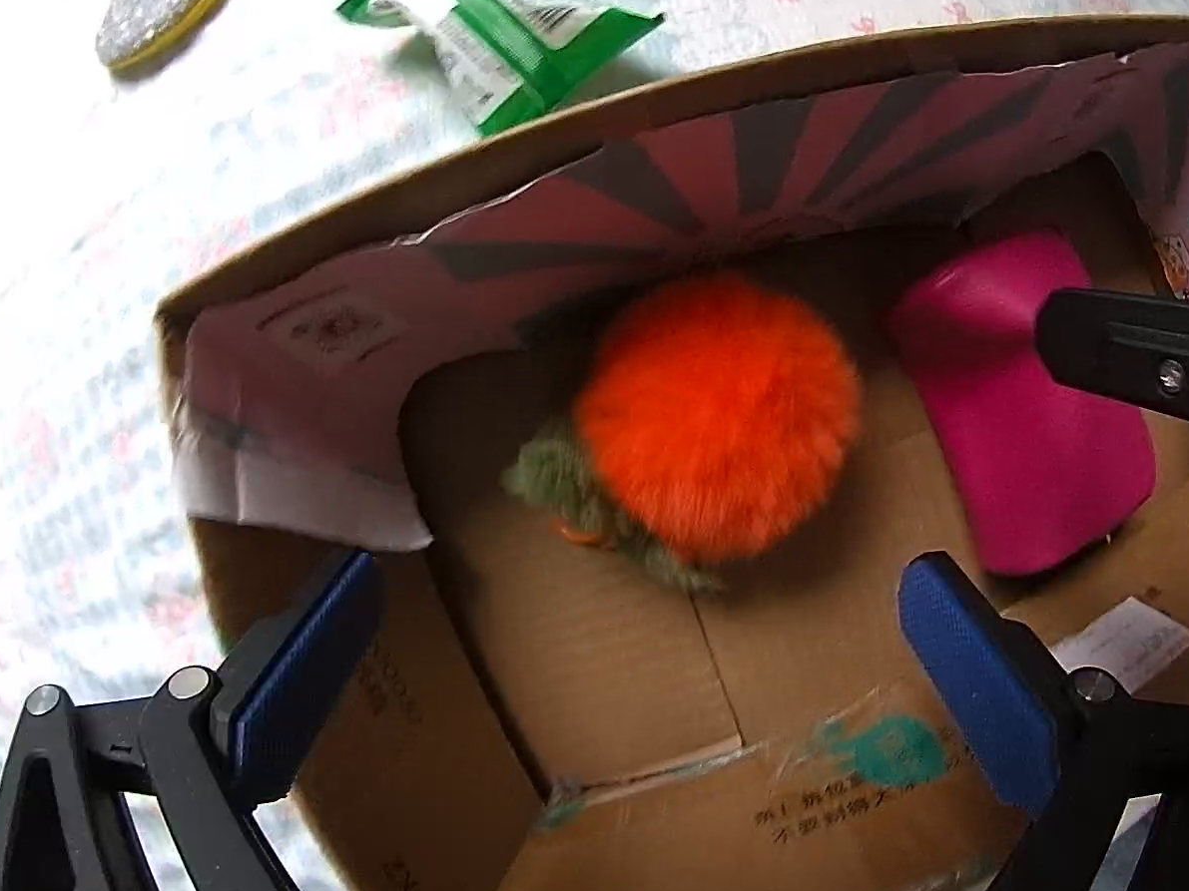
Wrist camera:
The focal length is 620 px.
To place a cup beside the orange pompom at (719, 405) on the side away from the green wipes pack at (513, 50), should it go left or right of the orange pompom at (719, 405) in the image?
right
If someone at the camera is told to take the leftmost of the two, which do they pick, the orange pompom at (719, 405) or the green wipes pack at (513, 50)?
the green wipes pack
